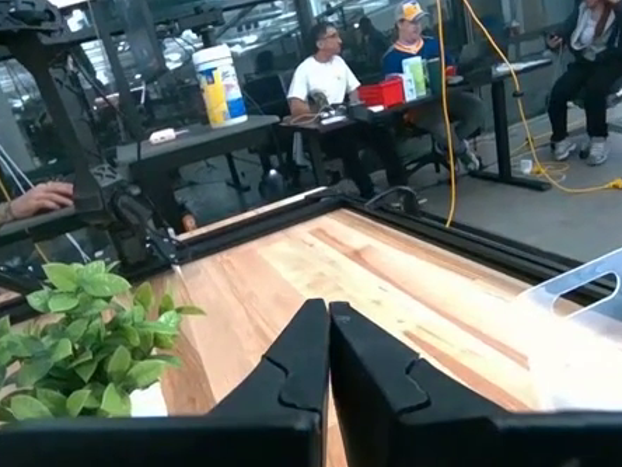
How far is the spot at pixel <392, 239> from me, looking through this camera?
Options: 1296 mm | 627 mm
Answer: 627 mm
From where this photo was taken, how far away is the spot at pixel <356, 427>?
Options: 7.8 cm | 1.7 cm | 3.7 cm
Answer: 7.8 cm
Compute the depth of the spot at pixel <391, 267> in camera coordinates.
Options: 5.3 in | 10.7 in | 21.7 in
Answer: 21.7 in
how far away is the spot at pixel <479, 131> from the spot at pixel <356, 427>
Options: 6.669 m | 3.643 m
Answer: 3.643 m
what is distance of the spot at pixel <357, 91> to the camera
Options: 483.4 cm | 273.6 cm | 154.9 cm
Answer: 273.6 cm
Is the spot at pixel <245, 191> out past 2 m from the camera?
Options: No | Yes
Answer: Yes
